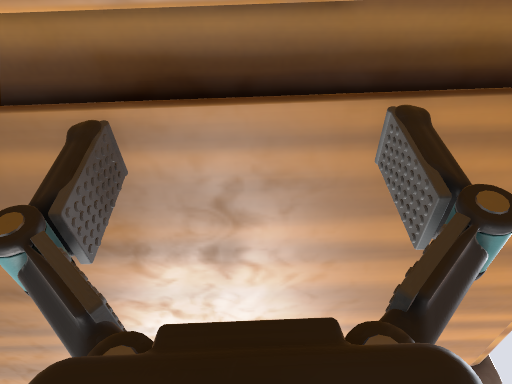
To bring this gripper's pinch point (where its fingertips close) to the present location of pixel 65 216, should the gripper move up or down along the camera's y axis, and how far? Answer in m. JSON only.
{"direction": "down", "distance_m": 0.026}

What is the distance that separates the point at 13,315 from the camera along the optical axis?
0.978ft

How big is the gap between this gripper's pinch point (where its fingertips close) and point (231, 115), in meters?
0.04

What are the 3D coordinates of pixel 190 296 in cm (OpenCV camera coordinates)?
(-5.1, 8.2, 28.5)

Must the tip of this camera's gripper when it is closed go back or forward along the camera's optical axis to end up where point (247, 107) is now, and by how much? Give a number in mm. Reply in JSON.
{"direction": "forward", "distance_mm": 37}

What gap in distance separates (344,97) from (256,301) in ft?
0.61

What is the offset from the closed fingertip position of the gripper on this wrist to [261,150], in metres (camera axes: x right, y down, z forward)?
(0.005, -0.002, 0.054)

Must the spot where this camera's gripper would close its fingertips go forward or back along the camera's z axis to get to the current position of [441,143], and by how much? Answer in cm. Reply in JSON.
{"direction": "back", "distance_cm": 2.5}

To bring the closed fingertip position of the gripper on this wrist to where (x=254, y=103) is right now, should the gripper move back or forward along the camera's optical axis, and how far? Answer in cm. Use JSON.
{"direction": "forward", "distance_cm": 3.5}

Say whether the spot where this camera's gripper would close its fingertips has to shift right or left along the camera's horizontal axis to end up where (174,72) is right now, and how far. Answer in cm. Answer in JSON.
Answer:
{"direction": "left", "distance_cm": 3.7}

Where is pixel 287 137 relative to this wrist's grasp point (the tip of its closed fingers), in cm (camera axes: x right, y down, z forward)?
(1.8, -0.8, 4.9)

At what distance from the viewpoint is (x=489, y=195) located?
0.09 m

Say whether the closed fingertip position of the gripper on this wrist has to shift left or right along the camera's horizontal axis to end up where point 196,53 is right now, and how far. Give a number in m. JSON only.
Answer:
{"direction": "left", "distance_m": 0.025}

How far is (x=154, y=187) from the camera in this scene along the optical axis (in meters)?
0.20

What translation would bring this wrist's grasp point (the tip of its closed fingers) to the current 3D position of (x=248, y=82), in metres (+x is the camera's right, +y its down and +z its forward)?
(-0.001, -0.035, 0.046)

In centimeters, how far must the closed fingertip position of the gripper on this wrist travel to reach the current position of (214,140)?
5.3

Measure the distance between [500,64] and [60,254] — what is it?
205 millimetres

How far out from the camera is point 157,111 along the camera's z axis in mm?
172

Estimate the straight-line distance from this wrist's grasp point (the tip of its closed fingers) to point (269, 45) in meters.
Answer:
0.06
